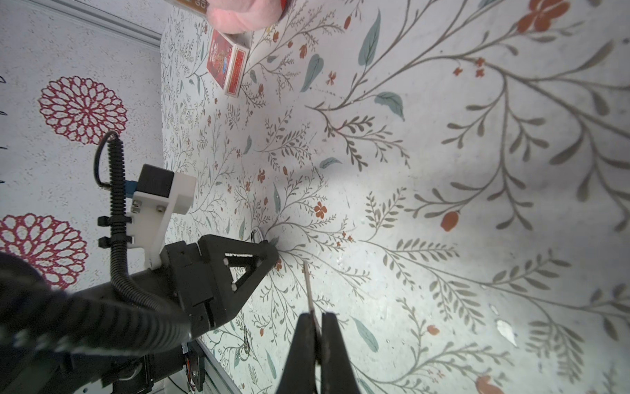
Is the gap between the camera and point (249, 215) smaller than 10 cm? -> no
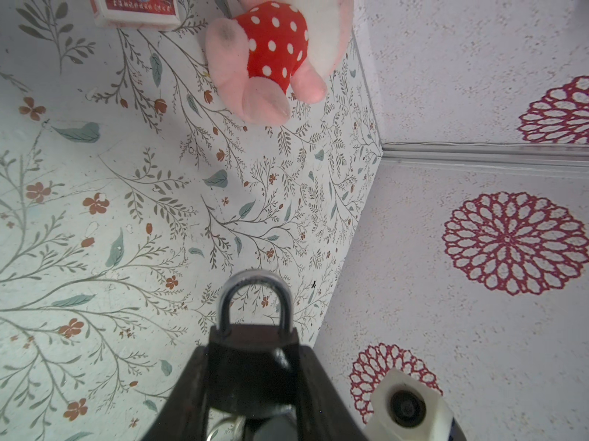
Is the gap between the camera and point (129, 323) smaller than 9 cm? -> no
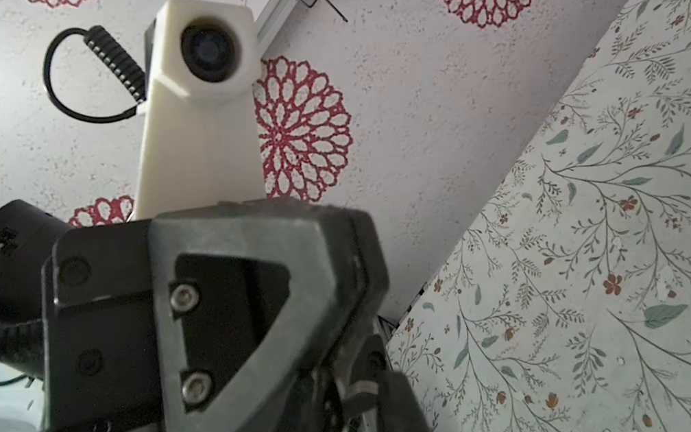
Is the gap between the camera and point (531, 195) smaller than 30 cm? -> no
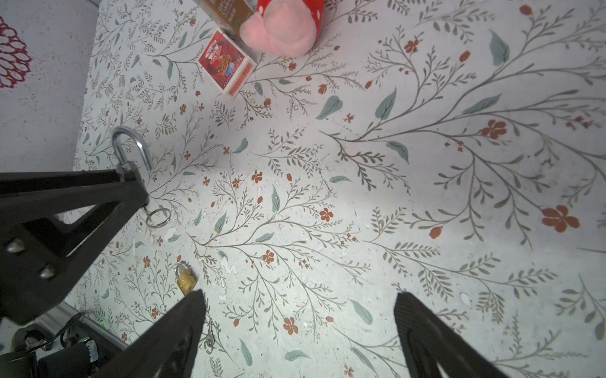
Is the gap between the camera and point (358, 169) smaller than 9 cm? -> no
